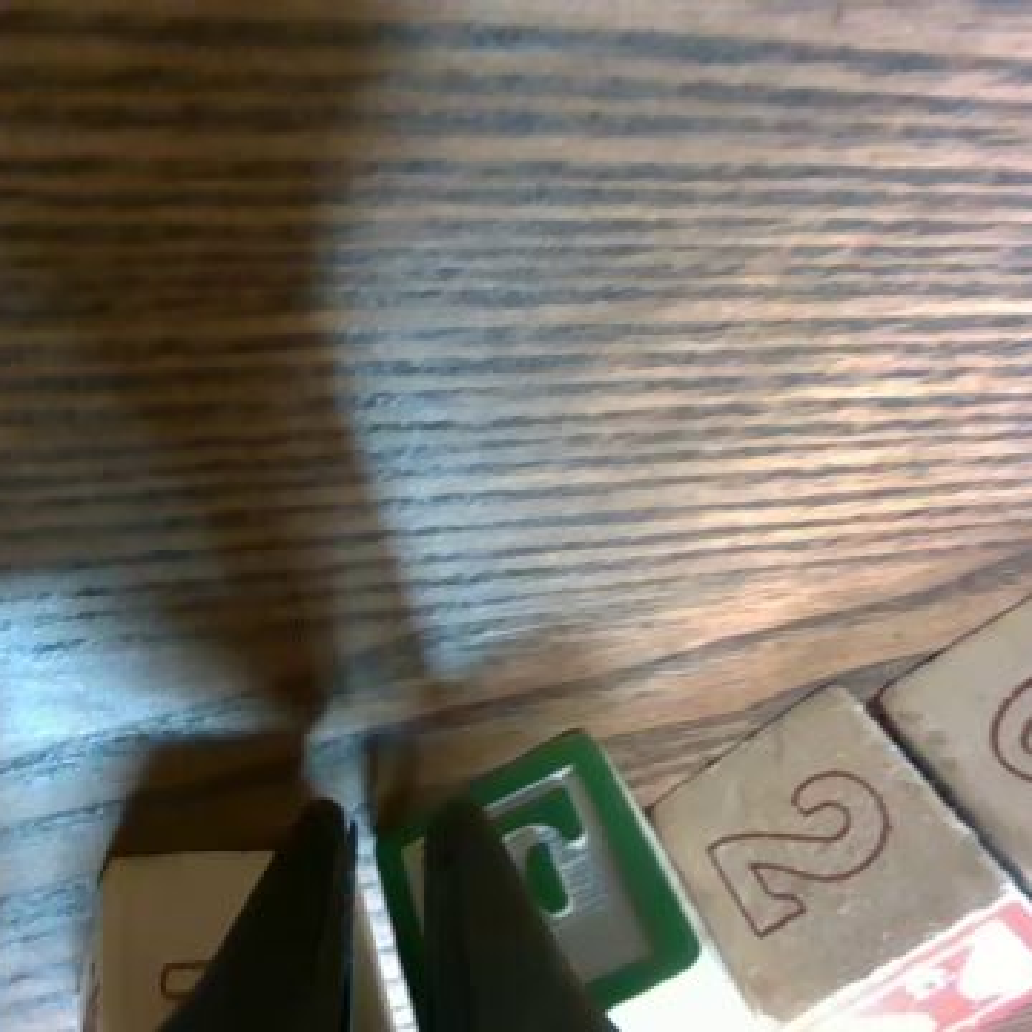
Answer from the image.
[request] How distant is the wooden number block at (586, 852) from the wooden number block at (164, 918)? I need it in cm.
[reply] 4.5 cm
